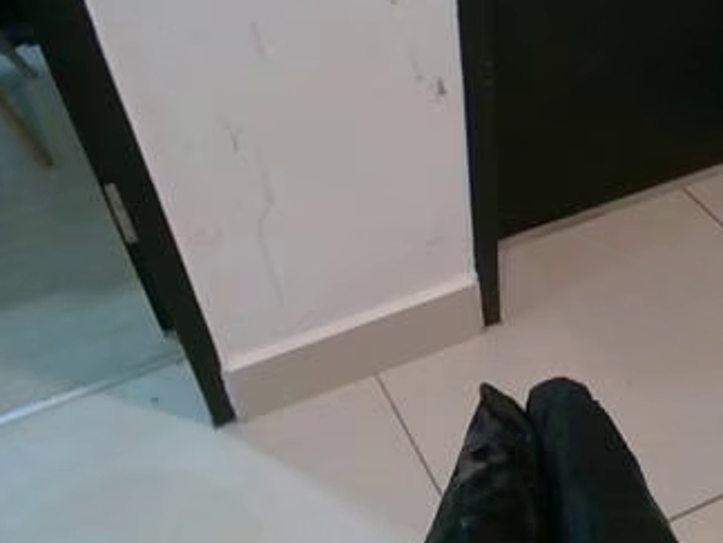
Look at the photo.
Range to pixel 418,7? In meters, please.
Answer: 0.912 meters
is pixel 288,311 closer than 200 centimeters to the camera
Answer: yes
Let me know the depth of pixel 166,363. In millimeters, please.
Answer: 1254 millimeters
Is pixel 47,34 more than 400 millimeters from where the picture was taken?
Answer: yes
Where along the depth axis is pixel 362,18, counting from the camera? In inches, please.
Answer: 35.5 inches
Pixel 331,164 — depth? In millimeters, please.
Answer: 984 millimeters
